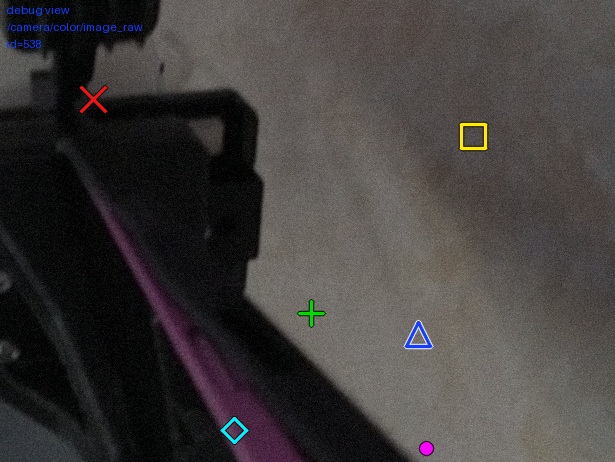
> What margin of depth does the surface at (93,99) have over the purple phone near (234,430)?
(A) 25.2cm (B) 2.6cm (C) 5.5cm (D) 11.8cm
D
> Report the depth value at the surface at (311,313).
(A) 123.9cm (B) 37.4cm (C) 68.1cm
B
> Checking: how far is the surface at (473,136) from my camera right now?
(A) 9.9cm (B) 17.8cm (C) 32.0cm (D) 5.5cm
C
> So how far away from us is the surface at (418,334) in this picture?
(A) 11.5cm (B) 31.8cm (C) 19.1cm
B
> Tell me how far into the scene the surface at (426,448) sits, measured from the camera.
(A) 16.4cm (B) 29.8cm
B
